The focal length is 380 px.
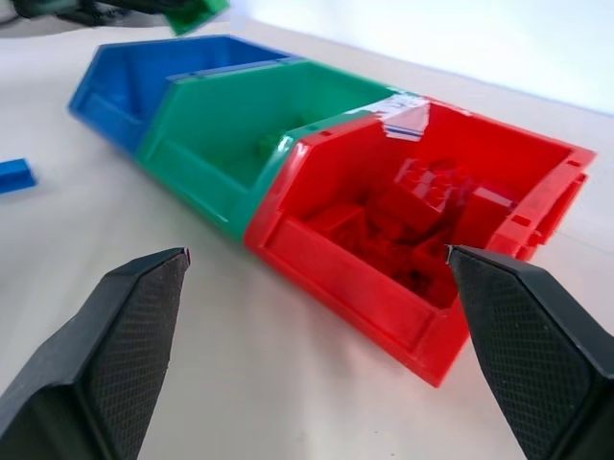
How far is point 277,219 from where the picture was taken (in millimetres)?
200

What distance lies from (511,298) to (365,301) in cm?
10.3

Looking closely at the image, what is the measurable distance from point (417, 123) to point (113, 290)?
0.828 ft

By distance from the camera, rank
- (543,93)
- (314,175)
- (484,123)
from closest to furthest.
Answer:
1. (314,175)
2. (484,123)
3. (543,93)

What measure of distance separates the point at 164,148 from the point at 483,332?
0.232 meters

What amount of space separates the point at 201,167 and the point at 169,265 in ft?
0.525

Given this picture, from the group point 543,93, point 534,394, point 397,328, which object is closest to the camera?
point 534,394

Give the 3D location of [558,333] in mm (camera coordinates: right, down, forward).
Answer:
(42, 17, 61)

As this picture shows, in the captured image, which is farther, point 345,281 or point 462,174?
point 462,174

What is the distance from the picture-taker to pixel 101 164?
0.312 metres

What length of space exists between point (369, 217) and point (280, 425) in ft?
0.407

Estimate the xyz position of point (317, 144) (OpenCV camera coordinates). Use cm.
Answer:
(0.8, -4.5, 20.1)

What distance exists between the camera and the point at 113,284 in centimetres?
7.2

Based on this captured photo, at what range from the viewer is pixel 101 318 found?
6.3cm

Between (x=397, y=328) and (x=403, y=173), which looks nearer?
(x=397, y=328)

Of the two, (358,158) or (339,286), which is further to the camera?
(358,158)

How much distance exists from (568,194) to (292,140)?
153 mm

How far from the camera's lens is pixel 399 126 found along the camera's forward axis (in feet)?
0.846

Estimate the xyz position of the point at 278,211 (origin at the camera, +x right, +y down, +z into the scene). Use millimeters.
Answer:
(-12, -9, 201)

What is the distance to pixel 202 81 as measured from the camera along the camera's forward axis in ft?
0.880

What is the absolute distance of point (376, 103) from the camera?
26.1cm

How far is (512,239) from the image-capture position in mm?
144

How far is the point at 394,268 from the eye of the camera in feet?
0.701
